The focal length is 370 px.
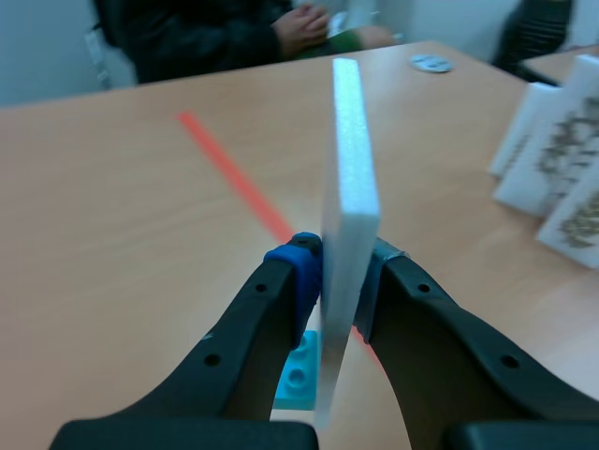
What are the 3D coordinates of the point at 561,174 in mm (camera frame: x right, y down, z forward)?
(239, -53, 337)

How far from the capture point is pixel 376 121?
18.30 inches

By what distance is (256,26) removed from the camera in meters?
0.72

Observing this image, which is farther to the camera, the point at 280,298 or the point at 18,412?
the point at 18,412

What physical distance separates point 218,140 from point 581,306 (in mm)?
372

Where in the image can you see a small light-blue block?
(298, 376)

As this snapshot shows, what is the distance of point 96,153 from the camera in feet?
1.23

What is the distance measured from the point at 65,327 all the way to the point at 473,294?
0.970ft

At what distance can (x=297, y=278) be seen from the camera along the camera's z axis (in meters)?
0.10

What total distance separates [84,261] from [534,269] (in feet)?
1.21

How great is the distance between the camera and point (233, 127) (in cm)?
42.5

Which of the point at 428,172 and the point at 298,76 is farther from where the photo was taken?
the point at 298,76

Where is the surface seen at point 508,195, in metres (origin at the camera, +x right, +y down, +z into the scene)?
(0.209, -0.038, 0.371)

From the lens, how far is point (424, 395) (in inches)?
2.98

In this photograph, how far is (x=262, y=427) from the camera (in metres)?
0.04

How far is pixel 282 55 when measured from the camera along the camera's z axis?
2.507ft

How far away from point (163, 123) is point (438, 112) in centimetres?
35.2

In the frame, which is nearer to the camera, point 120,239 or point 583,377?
point 583,377

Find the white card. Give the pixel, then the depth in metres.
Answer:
(348, 187), 0.065 metres
